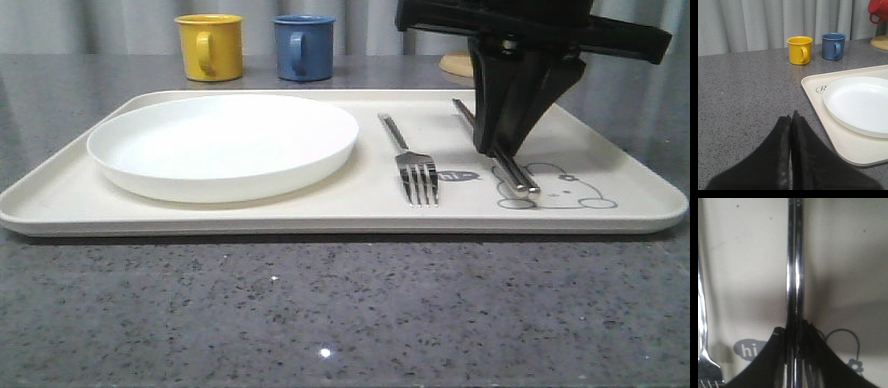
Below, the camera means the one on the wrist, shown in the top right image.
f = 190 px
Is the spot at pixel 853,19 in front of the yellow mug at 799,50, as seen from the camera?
No
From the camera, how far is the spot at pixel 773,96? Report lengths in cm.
Approx. 44 centimetres
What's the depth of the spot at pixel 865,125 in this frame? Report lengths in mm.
Approx. 344 millimetres
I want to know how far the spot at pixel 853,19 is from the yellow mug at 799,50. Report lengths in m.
Approx. 0.33 metres
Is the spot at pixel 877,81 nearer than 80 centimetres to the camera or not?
Yes
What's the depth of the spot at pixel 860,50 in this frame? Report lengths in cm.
Approx. 67 centimetres
